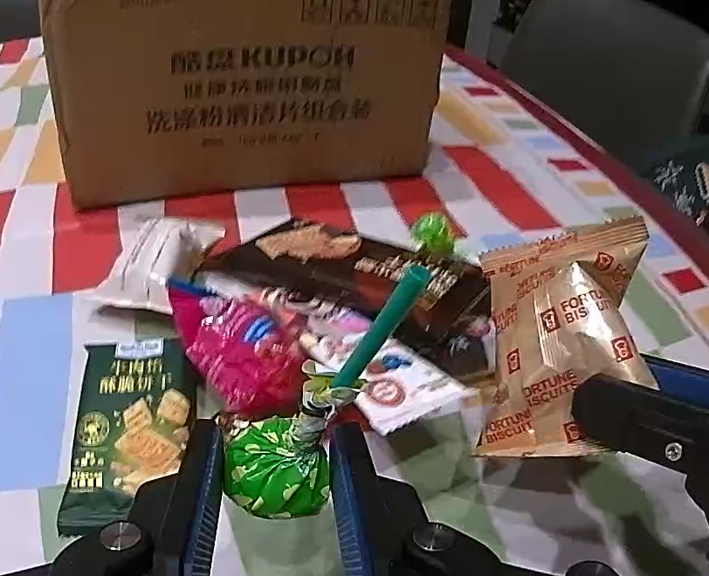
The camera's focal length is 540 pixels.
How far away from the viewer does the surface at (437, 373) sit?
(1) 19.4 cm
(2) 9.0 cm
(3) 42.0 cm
(1) 19.4 cm
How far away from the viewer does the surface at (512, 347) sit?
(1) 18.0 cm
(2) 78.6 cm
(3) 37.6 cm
(1) 18.0 cm
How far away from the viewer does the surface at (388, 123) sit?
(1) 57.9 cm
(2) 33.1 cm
(2) 33.1 cm
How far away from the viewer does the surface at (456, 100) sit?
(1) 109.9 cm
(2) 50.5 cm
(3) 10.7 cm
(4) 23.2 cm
(2) 50.5 cm
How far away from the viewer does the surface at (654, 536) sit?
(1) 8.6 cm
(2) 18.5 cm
(2) 18.5 cm
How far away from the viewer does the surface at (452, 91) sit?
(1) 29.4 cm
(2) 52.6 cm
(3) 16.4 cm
(2) 52.6 cm
